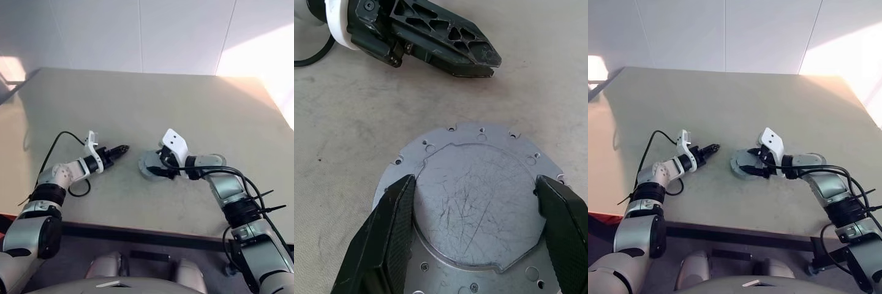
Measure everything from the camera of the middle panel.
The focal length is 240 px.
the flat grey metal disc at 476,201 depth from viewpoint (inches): 3.9
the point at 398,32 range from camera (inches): 5.6
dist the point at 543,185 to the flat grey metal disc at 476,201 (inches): 1.1
